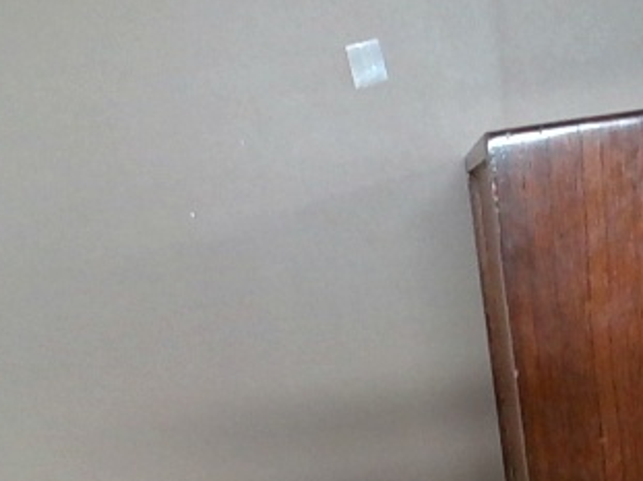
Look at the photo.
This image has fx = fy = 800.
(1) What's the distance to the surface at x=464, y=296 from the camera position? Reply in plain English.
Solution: 57.4 cm from the camera.
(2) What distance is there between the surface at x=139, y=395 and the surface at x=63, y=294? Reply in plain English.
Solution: The distance is about 9.4 cm.
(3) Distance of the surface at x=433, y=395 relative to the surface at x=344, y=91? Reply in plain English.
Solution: Roughly 22.8 cm in a straight line.
